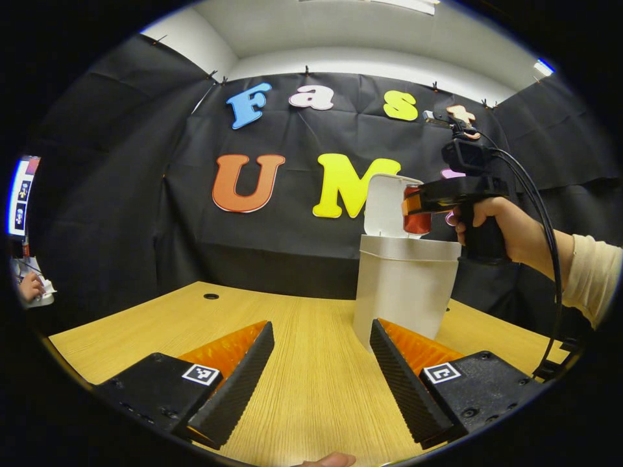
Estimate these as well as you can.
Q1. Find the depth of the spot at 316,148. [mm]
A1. about 798 mm

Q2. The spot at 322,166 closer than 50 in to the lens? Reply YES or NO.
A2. YES

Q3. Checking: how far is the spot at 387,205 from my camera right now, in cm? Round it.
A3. about 51 cm

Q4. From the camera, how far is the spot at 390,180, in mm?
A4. about 506 mm

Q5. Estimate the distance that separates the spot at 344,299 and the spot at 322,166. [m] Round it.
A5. about 0.60 m

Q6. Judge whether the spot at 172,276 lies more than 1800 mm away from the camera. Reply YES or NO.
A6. NO

